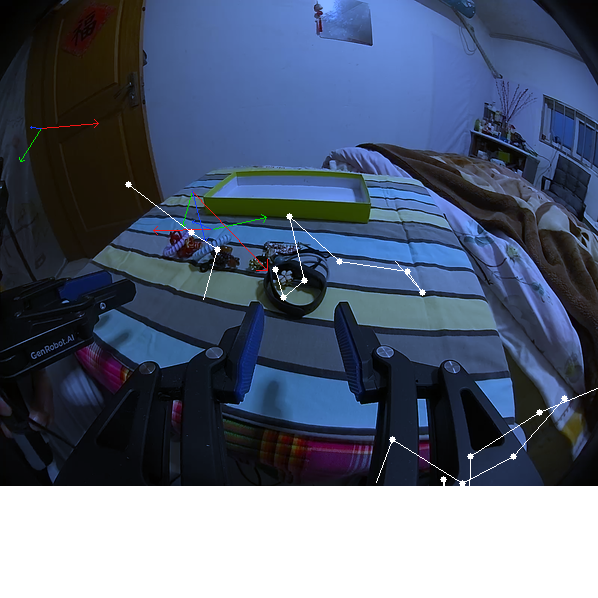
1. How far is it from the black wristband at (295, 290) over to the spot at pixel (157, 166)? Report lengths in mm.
Best guess: 1478 mm.
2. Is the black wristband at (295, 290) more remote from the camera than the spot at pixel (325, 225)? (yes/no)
No.
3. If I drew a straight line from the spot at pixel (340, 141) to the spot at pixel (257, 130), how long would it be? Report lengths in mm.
Somewhere around 569 mm.
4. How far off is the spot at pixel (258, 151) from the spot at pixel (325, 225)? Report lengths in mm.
1220 mm or so.
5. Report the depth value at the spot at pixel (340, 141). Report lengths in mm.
Somewhere near 1454 mm.
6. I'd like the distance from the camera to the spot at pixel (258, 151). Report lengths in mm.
The camera is 1369 mm from the spot at pixel (258, 151).
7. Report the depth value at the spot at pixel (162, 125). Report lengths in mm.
About 1097 mm from the camera.
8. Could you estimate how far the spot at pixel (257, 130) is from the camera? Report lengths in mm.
Its depth is about 1284 mm.
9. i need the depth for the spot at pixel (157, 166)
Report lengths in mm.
1238 mm or so.
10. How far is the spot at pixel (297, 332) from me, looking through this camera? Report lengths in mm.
196 mm.
